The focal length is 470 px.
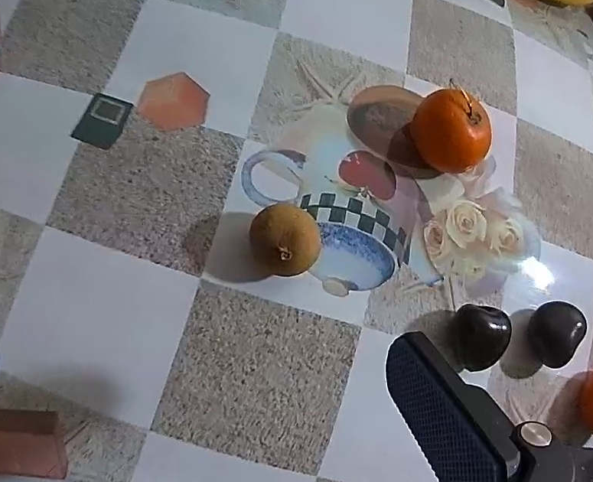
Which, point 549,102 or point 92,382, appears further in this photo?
point 549,102

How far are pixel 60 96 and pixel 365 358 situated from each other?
17.2cm

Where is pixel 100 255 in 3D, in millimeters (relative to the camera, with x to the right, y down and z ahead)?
(-75, 6, 171)

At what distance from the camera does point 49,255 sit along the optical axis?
0.545 feet

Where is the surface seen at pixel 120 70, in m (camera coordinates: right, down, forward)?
(-0.077, -0.077, 0.191)

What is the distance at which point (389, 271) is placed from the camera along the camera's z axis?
194 millimetres

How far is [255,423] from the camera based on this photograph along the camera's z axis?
0.553ft

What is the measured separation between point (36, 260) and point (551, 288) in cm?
23.4

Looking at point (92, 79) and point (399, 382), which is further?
point (92, 79)

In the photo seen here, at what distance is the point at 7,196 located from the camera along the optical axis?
6.58 inches

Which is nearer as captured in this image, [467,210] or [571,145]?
[467,210]

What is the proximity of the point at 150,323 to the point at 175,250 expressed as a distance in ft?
0.10

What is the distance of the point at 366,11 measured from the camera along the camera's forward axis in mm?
224

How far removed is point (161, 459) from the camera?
15.7 cm

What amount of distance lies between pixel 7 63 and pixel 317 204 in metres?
0.16

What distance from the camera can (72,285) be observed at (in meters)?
0.17

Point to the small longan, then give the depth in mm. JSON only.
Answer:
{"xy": [284, 238], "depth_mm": 164}

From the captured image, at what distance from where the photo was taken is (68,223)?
6.73 inches
